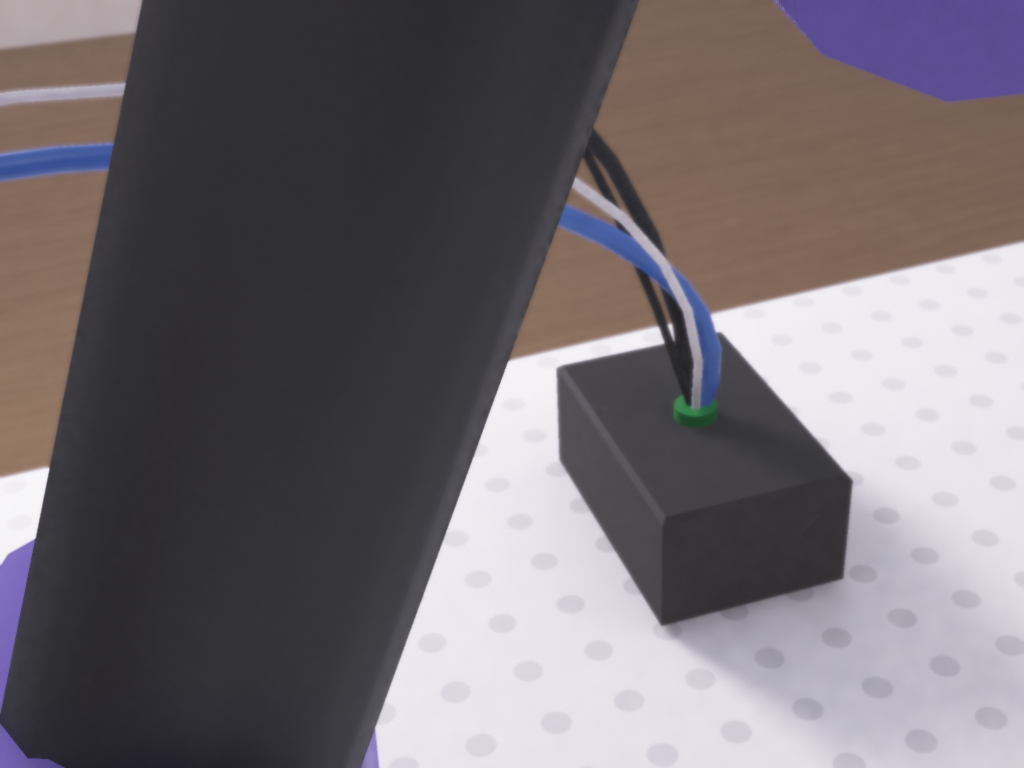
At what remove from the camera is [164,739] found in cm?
24.0

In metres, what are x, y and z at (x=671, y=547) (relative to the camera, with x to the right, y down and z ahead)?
(0.054, 0.055, 0.507)

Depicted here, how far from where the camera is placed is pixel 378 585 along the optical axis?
23.6 centimetres

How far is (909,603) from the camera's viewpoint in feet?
1.745

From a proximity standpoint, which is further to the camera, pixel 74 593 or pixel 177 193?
pixel 74 593

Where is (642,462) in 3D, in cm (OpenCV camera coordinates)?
(4.6, 2.7, 52.8)

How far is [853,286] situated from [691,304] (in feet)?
0.714

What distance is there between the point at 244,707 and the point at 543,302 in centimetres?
177.0

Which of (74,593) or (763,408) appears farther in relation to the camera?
(763,408)

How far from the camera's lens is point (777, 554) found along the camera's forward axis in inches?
20.65

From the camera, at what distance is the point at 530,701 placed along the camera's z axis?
500mm

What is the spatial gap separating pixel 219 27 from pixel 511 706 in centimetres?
34.6

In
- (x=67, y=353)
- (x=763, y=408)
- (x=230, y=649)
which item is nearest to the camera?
(x=230, y=649)

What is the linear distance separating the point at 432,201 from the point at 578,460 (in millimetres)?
392

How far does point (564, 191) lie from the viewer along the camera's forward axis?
0.219 m

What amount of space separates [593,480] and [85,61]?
2.502 m

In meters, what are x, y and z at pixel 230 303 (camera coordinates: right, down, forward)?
(-0.038, -0.011, 0.202)

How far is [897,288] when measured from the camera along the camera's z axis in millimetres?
719

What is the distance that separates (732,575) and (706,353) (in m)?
0.080

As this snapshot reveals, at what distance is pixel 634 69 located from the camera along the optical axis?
2.683 meters

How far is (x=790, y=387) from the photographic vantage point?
65.1 cm

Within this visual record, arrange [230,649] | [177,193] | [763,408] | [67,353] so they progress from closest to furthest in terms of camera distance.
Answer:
[177,193] → [230,649] → [763,408] → [67,353]
